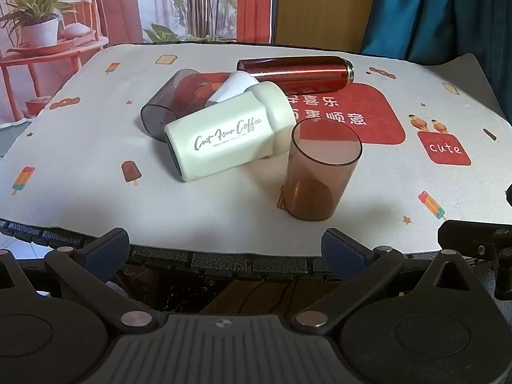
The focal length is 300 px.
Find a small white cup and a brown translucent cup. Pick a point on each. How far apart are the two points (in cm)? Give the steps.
Small white cup: at (234, 84), depth ≈ 39.6 cm
Brown translucent cup: at (325, 151), depth ≈ 27.7 cm
Gap in the image plane ≈ 12.6 cm
Depth gap = 39.6 − 27.7 = 11.9 cm
Total distance = √(gap in the image plane² + depth gap²) = √(12.6² + 11.9²) = 17.3 cm
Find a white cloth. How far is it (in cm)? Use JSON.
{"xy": [77, 148], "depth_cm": 39.0}
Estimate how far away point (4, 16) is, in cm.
66.6
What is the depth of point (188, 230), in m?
0.302
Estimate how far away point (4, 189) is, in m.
0.331
